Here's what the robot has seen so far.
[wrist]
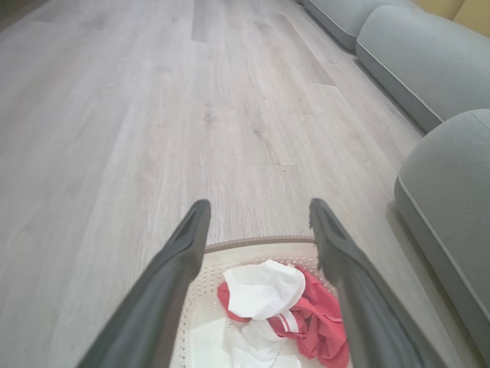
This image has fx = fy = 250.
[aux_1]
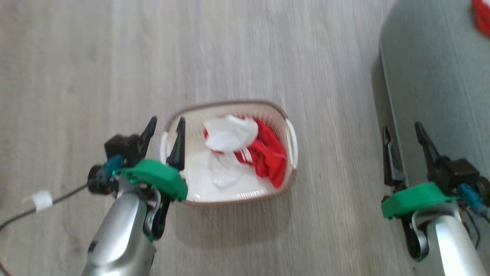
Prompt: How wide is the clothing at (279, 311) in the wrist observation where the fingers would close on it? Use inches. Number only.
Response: 3

